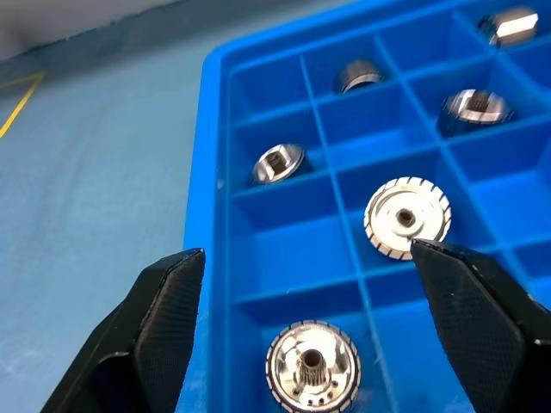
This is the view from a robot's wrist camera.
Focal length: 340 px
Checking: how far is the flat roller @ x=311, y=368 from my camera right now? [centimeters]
14.2 cm.
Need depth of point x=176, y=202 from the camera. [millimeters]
252 mm.
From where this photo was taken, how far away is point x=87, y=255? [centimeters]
24.7 cm.
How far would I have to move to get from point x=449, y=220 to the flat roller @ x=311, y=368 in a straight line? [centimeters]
9.9 cm.
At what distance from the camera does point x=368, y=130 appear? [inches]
9.0 in.
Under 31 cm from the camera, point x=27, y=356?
Yes.
